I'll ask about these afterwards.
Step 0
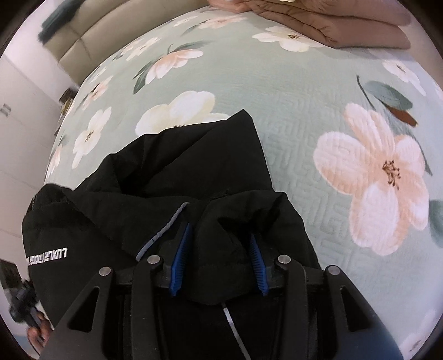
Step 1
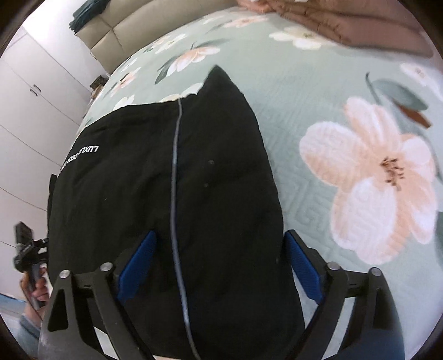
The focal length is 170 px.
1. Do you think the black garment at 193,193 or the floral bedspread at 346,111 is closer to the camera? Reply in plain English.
The nearer one is the black garment.
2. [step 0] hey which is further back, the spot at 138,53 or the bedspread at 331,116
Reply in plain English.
The farther one is the spot at 138,53.
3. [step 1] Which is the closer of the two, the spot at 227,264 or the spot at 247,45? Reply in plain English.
That's the spot at 227,264.
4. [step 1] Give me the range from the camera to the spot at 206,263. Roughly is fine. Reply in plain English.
Approximately 11 cm.
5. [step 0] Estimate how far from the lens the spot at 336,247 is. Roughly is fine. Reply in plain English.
Somewhere near 14 cm.
